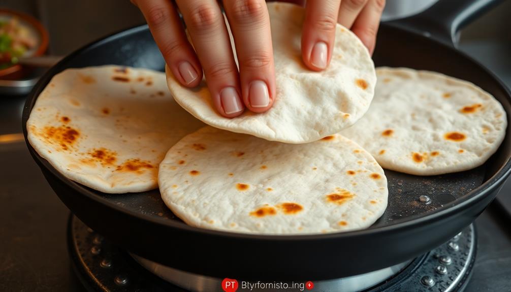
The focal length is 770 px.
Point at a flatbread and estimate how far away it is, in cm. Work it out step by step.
Pixel: (272, 183)
Edge pixels: (160, 177), (387, 191)
Size in pixels = √((387 − 160)² + (191 − 177)²) = 227 px
Real size ≈ 13.3 cm
Distance = focal length × real size / size in pixels = 770 × 13.3 / 227 = 45.1 cm
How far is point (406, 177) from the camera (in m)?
0.48
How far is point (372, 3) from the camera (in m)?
0.55
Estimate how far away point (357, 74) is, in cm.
49.1
